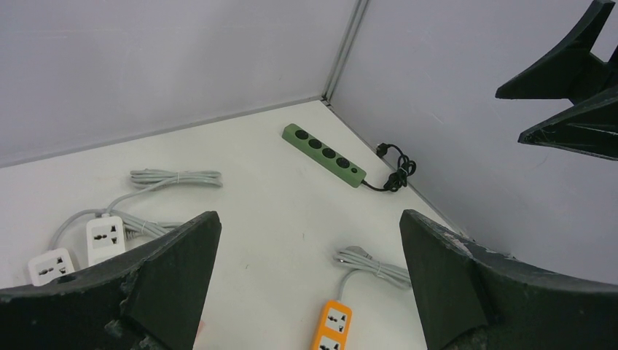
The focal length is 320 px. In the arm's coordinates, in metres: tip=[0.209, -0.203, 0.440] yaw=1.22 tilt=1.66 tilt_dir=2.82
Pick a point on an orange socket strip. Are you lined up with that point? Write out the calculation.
Orange socket strip: pixel (335, 319)
Going straight down, the gripper lands: below the picture
Error right in the picture ≈ 0.152 m
Error up in the picture ≈ 0.110 m
Picture right, in the arm's axes = (cos(yaw), sin(yaw)) = (cos(1.22), sin(1.22)) = (0.344, 0.939)
Picture up, in the arm's axes = (-sin(yaw), cos(yaw)) = (-0.939, 0.344)
Move = error right * picture right + error up * picture up = 0.152 * (0.344, 0.939) + 0.110 * (-0.939, 0.344) = (-0.051, 0.181) m
Goal = tip + move = (0.209, -0.203) + (-0.051, 0.181) = (0.158, -0.022) m
Distance to move = sqrt((-0.051)^2 + 0.181^2) = 0.188 m
Lined up (within 0.02 m)? 0.188 >= 0.02, so no
